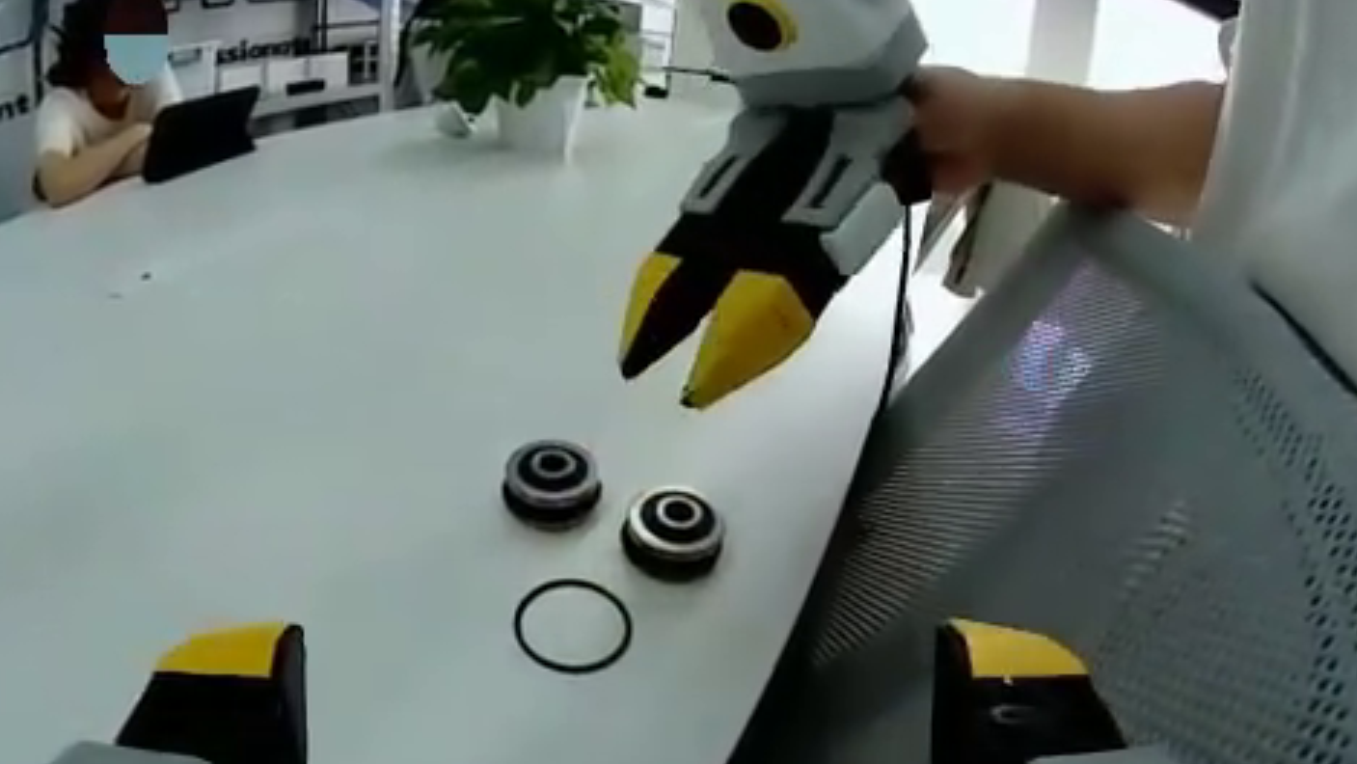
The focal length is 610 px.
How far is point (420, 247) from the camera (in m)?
0.54
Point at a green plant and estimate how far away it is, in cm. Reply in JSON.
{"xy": [516, 39], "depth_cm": 81.1}
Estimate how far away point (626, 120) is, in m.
1.32
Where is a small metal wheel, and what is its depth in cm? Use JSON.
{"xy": [669, 531], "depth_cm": 24.4}
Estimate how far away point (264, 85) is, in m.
2.04
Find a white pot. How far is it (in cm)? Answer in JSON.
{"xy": [542, 128], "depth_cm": 91.3}
